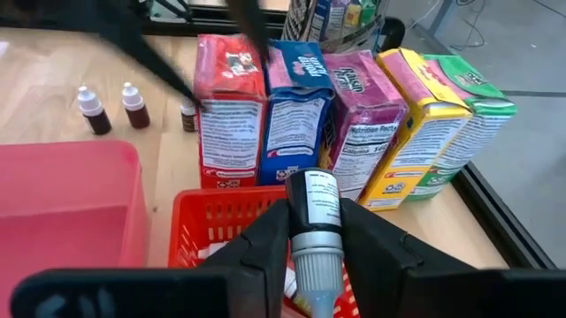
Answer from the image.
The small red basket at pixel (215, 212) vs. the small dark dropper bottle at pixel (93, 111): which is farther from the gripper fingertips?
the small dark dropper bottle
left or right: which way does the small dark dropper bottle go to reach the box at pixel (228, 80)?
right
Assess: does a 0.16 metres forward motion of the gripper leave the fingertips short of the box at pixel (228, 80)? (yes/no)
no
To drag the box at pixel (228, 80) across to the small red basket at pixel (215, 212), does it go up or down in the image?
down
